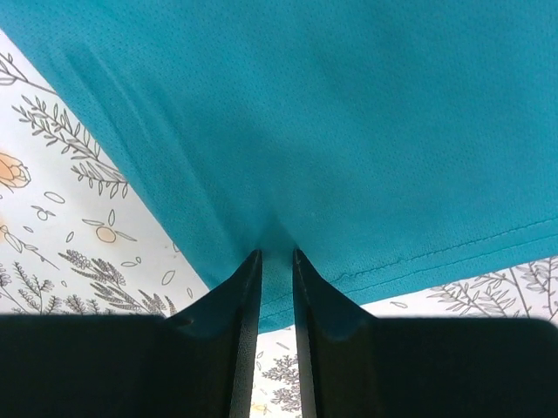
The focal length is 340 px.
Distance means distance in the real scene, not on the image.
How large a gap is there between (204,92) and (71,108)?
0.162ft

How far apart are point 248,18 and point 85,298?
0.163 m

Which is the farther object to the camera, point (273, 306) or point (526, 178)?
point (273, 306)

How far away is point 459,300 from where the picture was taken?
0.159 m

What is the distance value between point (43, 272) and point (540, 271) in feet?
0.767

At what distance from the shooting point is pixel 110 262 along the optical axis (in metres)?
0.164

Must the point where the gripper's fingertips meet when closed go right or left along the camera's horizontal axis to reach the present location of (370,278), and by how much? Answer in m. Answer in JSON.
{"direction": "right", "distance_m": 0.041}

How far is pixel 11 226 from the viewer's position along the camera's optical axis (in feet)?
0.512

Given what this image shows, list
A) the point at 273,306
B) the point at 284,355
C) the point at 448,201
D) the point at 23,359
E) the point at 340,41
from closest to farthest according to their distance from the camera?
the point at 23,359 → the point at 340,41 → the point at 448,201 → the point at 273,306 → the point at 284,355

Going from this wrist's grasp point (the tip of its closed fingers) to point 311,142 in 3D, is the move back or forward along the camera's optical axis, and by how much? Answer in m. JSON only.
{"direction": "back", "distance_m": 0.033}

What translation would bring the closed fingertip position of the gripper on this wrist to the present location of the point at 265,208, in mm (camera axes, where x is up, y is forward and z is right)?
(21, -15, -4)

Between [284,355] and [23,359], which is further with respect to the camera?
[284,355]

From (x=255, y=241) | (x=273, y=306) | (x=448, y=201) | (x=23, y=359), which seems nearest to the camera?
(x=23, y=359)

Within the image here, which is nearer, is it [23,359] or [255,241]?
[23,359]

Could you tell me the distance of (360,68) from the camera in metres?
0.102

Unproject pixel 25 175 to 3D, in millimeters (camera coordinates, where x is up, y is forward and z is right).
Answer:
(15, 138, -104)

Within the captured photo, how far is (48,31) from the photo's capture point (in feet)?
0.344

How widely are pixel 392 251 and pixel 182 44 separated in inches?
4.23

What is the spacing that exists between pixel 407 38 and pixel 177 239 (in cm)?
11.5

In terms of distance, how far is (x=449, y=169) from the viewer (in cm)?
11.8

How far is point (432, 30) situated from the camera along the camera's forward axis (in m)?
0.095

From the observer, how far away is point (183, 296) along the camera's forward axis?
0.174 metres

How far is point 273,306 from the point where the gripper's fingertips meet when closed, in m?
0.033

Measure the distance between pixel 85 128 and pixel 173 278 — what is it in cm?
7.8

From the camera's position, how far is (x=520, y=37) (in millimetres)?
95

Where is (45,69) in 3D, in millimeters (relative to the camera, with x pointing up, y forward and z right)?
(47, 112, -77)

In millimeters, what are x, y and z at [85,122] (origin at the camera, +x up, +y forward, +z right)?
(32, 121, -69)
